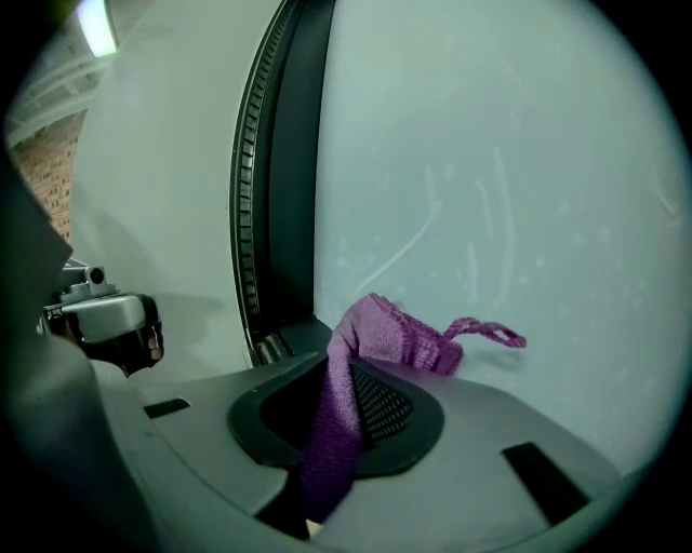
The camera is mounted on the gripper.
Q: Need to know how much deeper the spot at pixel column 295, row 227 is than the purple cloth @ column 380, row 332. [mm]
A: Looks like 65 millimeters.
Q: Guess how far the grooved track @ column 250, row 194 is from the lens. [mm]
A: It's roughly 142 millimeters from the lens.
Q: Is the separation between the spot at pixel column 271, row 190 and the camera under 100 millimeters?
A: no
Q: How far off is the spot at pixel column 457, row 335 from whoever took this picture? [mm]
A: About 94 millimeters.
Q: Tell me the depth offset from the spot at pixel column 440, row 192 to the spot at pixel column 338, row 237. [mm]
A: My estimate is 76 millimeters.
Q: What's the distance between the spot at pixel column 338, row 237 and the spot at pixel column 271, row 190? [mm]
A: approx 89 millimeters
